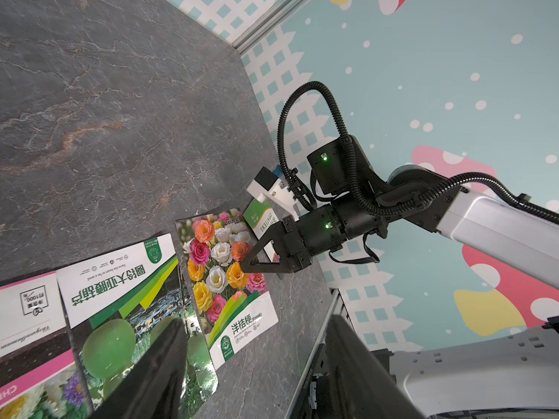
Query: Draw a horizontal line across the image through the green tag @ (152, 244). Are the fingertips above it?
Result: No.
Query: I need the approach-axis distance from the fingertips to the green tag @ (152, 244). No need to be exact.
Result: That'd be 16 cm.
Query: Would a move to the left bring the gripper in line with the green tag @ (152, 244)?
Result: yes
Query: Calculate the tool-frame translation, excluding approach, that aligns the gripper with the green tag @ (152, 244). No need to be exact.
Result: Move 12 cm to the left and 8 cm down.
